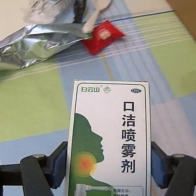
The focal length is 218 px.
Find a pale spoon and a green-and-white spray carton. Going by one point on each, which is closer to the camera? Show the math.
Pale spoon: pixel (97, 8), depth ~ 37.4 cm
Green-and-white spray carton: pixel (110, 137), depth ~ 13.8 cm
Comparison: 13.8 < 37.4
Closer to the camera: green-and-white spray carton
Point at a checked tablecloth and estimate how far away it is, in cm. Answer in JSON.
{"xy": [20, 112], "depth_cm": 28.1}
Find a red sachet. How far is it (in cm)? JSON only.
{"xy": [103, 36], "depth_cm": 32.7}
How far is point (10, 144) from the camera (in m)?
0.257
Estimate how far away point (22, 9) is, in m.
0.384
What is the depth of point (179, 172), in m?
0.086
